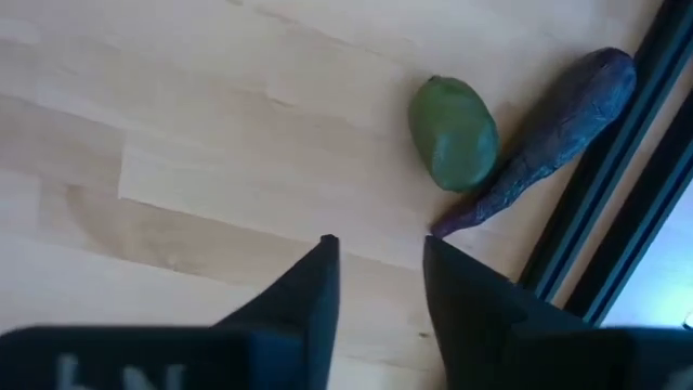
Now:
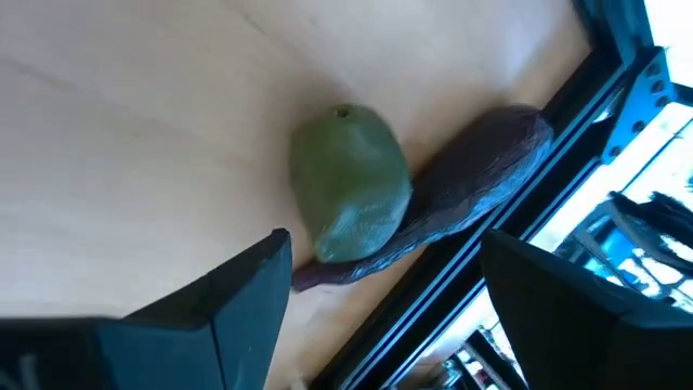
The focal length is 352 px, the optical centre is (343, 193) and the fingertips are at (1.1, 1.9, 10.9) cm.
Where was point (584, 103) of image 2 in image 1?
[672, 32]
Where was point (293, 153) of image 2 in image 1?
[410, 121]
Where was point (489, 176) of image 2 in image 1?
[570, 107]
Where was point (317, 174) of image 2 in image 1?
[422, 124]
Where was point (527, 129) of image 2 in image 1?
[601, 63]
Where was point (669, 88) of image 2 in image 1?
out of view
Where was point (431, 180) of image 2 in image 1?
[528, 130]
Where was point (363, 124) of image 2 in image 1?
[445, 84]
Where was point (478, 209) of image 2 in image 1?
[575, 138]
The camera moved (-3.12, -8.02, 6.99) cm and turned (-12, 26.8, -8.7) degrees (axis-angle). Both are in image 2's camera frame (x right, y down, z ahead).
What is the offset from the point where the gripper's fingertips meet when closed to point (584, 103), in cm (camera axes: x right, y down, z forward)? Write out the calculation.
Match in image 1: (672, 32)
Lens distortion: small
Corrected for the turn = (672, 32) rotated by (12, -26.8, 8.7) degrees = (481, 25)
Shift in x = 481 - 584 = -103 px
Pixels from centre = 481 - 343 = 138 px
Depth = (focal length × move right - pixels from centre × move ahead) / shift = (352 × (-3.12) - 138 × 6.99) / (-103) = (-1098.24 - 964.62) / (-103) = -2062.86 / (-103) = 20.0 cm
Right of the camera = (x - centre x) × depth / focal length = (584 - 343) × 20.0 / 352 = 13.7 cm
Down from the camera = (y - centre y) × depth / focal length = (103 - 193) × 20.0 / 352 = -5.1 cm
Offset = (right, down, depth) - fingertips = (13.7, -5.1, 20.0) - (1.1, 1.9, 10.9) = (12.6, -7.0, 9.1) cm
If I closed now, would that point be between the fingertips? no
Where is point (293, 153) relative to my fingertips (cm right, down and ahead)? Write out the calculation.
Match in image 1: (410, 121)
Lens distortion: small
Corrected for the turn = (410, 121) rotated by (12, -26.8, 8.7) degrees = (258, 36)
Shift in y = 36 - 153 = -117 px
Pixels from centre = 36 - 193 = -157 px
Depth = (focal length × move down - pixels from centre × move ahead) / shift = (352 × (-8.02) - (-157) × 6.99) / (-117) = (-2823.04 - (-1097.43)) / (-117) = -1725.61 / (-117) = 14.7 cm
Right of the camera = (x - centre x) × depth / focal length = (293 - 343) × 14.7 / 352 = -2.1 cm
Down from the camera = (y - centre y) × depth / focal length = (153 - 193) × 14.7 / 352 = -1.7 cm
Offset = (right, down, depth) - fingertips = (-2.1, -1.7, 14.7) - (1.1, 1.9, 10.9) = (-3.2, -3.6, 3.8) cm
If I closed now, would that point be between the fingertips? no
